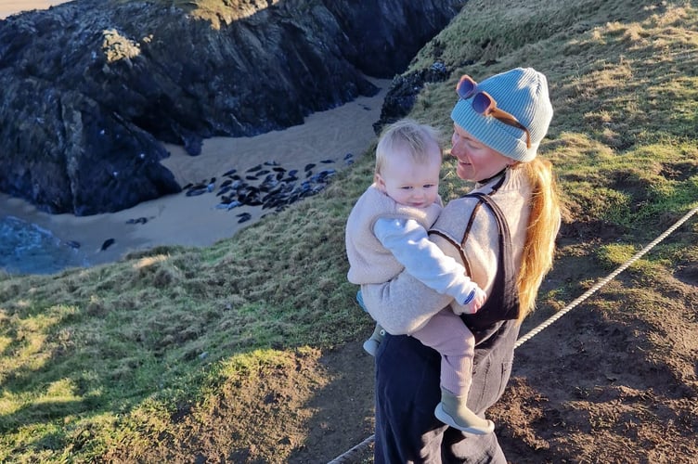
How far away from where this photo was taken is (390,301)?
2.24 meters

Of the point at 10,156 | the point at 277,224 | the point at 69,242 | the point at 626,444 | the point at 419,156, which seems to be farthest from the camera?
the point at 10,156

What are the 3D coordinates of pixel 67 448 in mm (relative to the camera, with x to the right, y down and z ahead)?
(-2658, 2045, 5215)

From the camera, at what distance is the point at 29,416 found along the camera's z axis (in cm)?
601

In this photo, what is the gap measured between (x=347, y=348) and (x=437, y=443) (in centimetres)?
344

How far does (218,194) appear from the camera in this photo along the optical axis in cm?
1983

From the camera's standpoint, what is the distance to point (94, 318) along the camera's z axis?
28.5 ft

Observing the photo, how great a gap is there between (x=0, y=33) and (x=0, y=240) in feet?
37.4

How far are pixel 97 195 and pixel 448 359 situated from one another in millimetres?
20239

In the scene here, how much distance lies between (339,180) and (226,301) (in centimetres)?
670

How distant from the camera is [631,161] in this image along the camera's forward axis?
7.95 m

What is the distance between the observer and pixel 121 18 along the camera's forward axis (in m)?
25.5

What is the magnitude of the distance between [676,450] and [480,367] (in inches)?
87.2

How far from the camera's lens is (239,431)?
16.7 feet

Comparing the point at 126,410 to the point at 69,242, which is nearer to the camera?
the point at 126,410

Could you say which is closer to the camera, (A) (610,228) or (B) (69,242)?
(A) (610,228)

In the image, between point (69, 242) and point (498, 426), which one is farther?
point (69, 242)

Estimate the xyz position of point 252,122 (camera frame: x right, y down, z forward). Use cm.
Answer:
(-446, -502, 2542)

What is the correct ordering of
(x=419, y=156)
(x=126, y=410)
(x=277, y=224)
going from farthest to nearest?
(x=277, y=224), (x=126, y=410), (x=419, y=156)

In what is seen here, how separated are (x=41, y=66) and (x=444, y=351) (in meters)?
26.0

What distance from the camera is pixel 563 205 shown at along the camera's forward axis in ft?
23.2

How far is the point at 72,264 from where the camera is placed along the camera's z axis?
54.2 ft

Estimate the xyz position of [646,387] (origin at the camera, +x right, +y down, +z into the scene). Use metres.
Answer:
(2.33, 1.22, 4.33)
